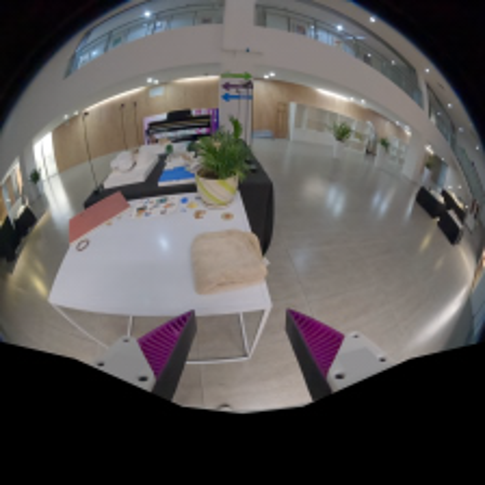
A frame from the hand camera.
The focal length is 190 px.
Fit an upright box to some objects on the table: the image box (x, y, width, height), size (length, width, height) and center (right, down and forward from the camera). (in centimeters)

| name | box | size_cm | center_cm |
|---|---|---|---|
| beige folded towel | [191, 230, 75, 64] | [21.0, 20.8, 4.1] | [-4.7, 4.8, 56.5] |

